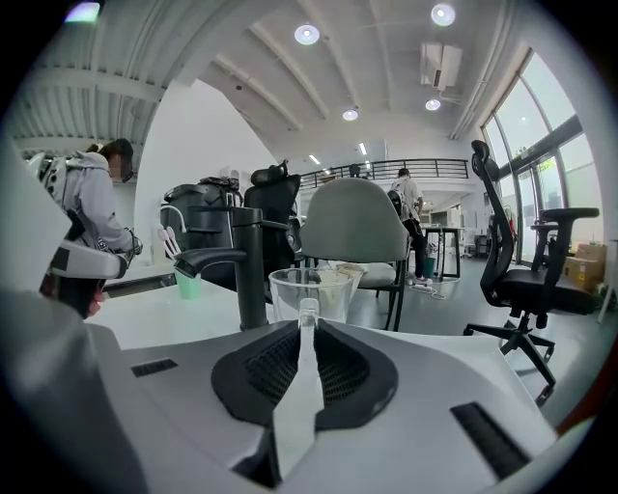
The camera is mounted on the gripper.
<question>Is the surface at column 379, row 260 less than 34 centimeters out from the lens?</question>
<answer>no</answer>
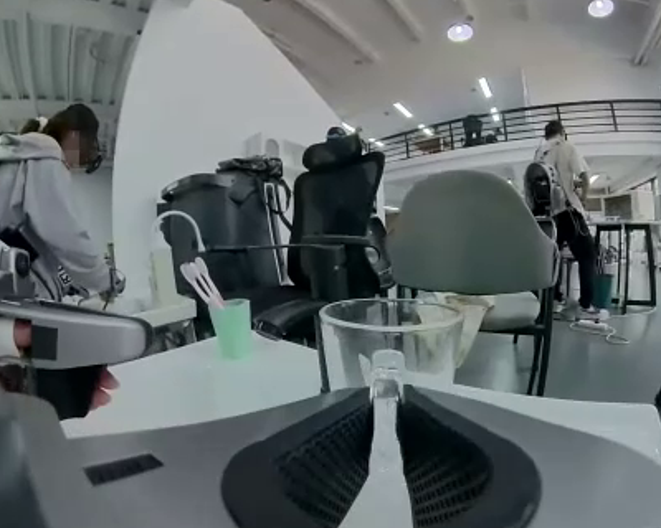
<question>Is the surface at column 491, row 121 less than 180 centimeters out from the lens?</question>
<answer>no</answer>
